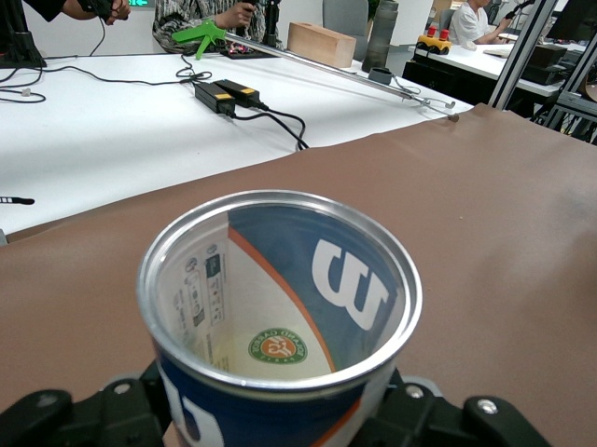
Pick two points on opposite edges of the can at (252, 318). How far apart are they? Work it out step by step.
Real size ~ 7.5 cm
Endpoints: (144, 318), (417, 318)
Apparent size = 417 - 144 = 273 px
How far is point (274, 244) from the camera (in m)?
0.15
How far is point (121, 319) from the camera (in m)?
0.31
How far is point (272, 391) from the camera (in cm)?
8.1
